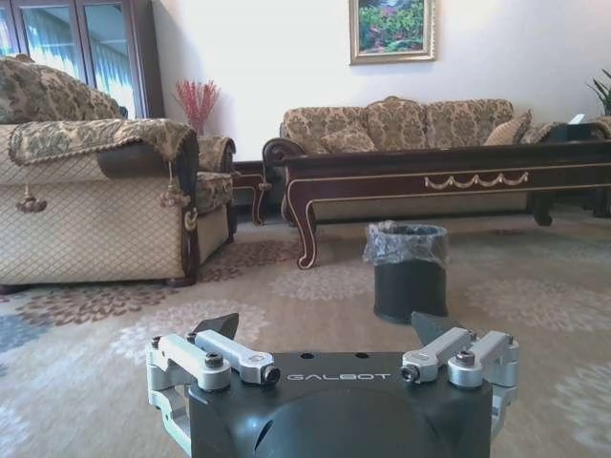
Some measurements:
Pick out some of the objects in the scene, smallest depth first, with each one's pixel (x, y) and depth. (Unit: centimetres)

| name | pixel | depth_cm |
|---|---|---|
| black trash can | [409, 260] | 102.5 |
| beige floral sofa | [89, 193] | 142.9 |
| dark wood coffee table | [542, 170] | 163.6 |
| wooden side table | [251, 176] | 288.9 |
| patterned throw pillow | [512, 132] | 289.0 |
| patterned throw pillow | [310, 146] | 290.3 |
| patterned throw pillow | [349, 139] | 312.7 |
| dark wood glass cabinet | [109, 45] | 315.9 |
| beige floral sofa | [393, 123] | 331.8 |
| framed painting | [381, 31] | 344.9 |
| red decorative branches | [197, 100] | 347.2 |

